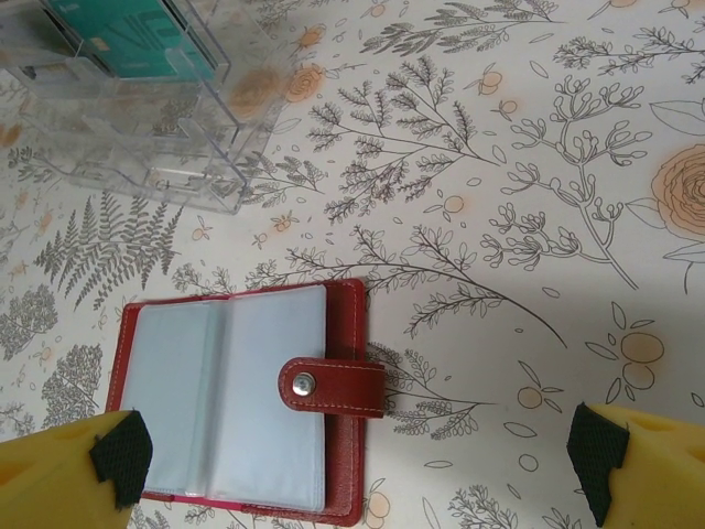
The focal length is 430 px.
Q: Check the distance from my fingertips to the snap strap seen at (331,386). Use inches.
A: about 3.2 in
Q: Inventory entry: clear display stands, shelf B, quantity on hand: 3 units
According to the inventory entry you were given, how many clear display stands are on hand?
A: The entry lists 3 units on hand.
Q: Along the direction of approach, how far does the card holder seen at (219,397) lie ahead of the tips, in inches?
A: about 3.7 in
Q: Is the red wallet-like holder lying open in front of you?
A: Yes, it's open.
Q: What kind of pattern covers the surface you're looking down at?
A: Line-drawn leaves, branches and orange flowers
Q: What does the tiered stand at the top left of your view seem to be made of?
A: It seems to be made of clear plastic.
